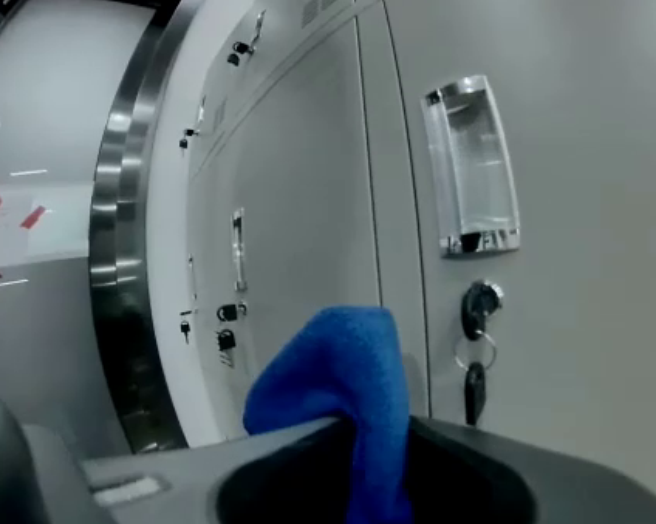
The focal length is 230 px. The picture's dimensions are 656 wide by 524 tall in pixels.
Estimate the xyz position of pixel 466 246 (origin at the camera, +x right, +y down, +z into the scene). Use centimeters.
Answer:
(7.1, -1.0, 10.9)

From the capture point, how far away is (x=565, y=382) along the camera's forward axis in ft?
0.21

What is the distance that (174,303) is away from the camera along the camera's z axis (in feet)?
1.81

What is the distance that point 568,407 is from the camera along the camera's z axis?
0.06m

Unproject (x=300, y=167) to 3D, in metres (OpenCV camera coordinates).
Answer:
(-0.027, -0.089, 0.221)

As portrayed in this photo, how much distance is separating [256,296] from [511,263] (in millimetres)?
266

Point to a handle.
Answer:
(471,169)

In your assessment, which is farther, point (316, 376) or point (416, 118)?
point (416, 118)

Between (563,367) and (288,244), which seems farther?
(288,244)

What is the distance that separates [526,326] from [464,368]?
42 millimetres

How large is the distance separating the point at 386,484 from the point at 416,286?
10.5cm

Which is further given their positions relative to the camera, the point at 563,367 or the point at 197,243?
the point at 197,243

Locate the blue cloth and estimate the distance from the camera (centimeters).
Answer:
(361, 450), 7.6 centimeters

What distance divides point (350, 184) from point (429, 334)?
0.12m

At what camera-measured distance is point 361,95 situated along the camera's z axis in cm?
17.0

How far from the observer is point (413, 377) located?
0.13 metres

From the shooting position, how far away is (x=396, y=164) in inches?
5.67

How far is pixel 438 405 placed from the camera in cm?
11.5

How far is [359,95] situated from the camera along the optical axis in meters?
0.17
